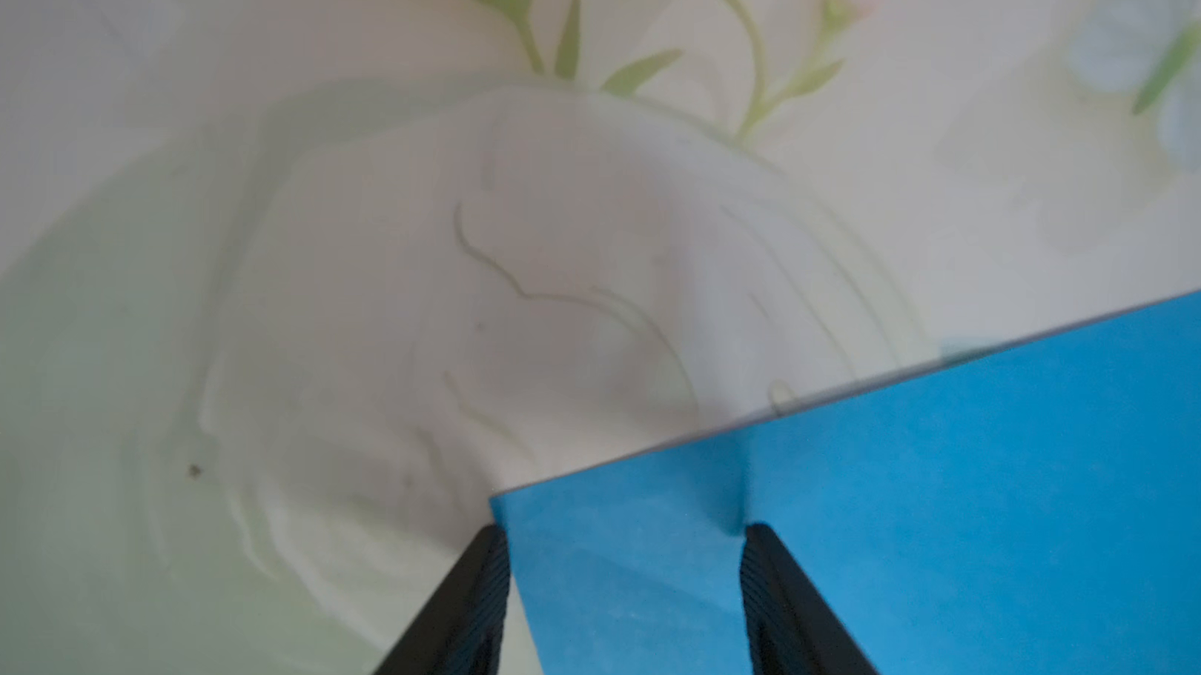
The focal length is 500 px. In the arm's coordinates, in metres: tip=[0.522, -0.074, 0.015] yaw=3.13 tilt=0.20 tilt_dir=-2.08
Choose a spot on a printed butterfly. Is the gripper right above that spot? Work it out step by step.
Printed butterfly: pixel (1147, 51)
Where the gripper would land: (631, 547)
Offset right in the image ≈ 0.089 m
Offset up in the image ≈ 0.085 m
Image right, in the arm's axes = (cos(yaw), sin(yaw)) = (cos(3.13), sin(3.13)) = (-1.000, 0.012)
Image up, in the arm's axes = (-sin(yaw), cos(yaw)) = (-0.012, -1.000)
Move = offset right × image right + offset up × image up = 0.089 × (-1.000, 0.012) + 0.085 × (-0.012, -1.000) = (-0.090, -0.084) m
Goal = tip + move = (0.522, -0.074) + (-0.090, -0.084) = (0.432, -0.158) m
Length of the move = √((-0.090)² + (-0.084)²) = 0.123 m
Lined up (within 0.02 m)? 0.123 ≥ 0.02, so no
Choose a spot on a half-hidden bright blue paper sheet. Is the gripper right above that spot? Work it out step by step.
Half-hidden bright blue paper sheet: pixel (1069, 523)
Where the gripper would land: (631, 547)
Offset right in the image ≈ 0.095 m
Offset up in the image ≈ -0.004 m
Image right, in the arm's axes = (cos(yaw), sin(yaw)) = (cos(3.13), sin(3.13)) = (-1.000, 0.012)
Image up, in the arm's axes = (-sin(yaw), cos(yaw)) = (-0.012, -1.000)
Move = offset right × image right + offset up × image up = 0.095 × (-1.000, 0.012) + (-0.004) × (-0.012, -1.000) = (-0.095, 0.005) m
Goal = tip + move = (0.522, -0.074) + (-0.095, 0.005) = (0.427, -0.069) m
Length of the move = √((-0.095)² + 0.005²) = 0.095 m
Lined up (within 0.02 m)? 0.095 ≥ 0.02, so no
